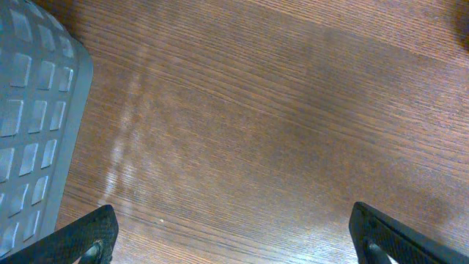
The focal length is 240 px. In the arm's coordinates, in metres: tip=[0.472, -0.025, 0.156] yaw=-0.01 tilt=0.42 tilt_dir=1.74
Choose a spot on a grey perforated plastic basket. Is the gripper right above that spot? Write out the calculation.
Grey perforated plastic basket: pixel (46, 64)
Spot straight below the gripper: (245, 158)
Offset right in the picture ~ -0.155 m
Offset up in the picture ~ 0.080 m
Picture right, in the arm's axes = (cos(yaw), sin(yaw)) = (cos(-0.01), sin(-0.01)) = (1.000, -0.010)
Picture up, in the arm's axes = (-sin(yaw), cos(yaw)) = (0.010, 1.000)
Move = offset right * picture right + offset up * picture up = -0.155 * (1.000, -0.010) + 0.080 * (0.010, 1.000) = (-0.154, 0.082) m
New position = tip + move = (0.472, -0.025) + (-0.154, 0.082) = (0.318, 0.057) m
Distance to move = sqrt((-0.154)**2 + 0.082**2) = 0.174 m
Lined up (within 0.02 m)? 0.174 >= 0.02, so no
